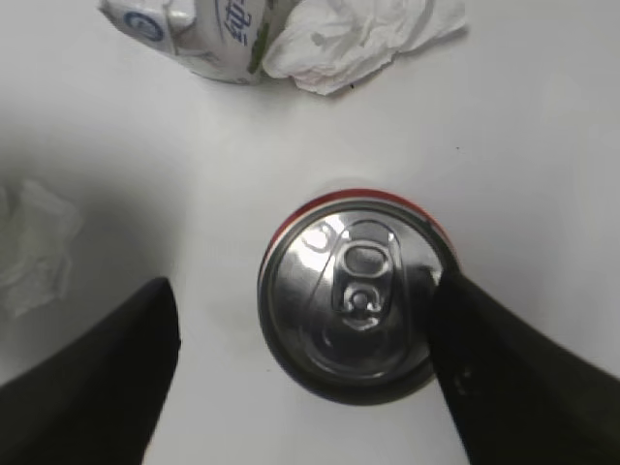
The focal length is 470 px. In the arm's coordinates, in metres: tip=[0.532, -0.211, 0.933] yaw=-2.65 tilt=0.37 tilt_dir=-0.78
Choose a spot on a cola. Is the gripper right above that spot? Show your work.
Cola: pixel (351, 294)
Where the gripper would land: (308, 312)
Gap right in the image ≈ 0.011 m
Gap up in the image ≈ 0.006 m
Image right, in the arm's axes = (cos(yaw), sin(yaw)) = (cos(-2.65), sin(-2.65)) = (-0.882, -0.472)
Image up, in the arm's axes = (-sin(yaw), cos(yaw)) = (0.472, -0.882)
Move = gap right · image right + gap up · image up = 0.011 · (-0.882, -0.472) + 0.006 · (0.472, -0.882) = (-0.007, -0.010) m
New position = tip + move = (0.532, -0.211) + (-0.007, -0.010) = (0.525, -0.221) m
Distance to move = √((-0.007)² + (-0.010)²) = 0.012 m
Lined up (within 0.02 m)? 0.012 < 0.02, so yes
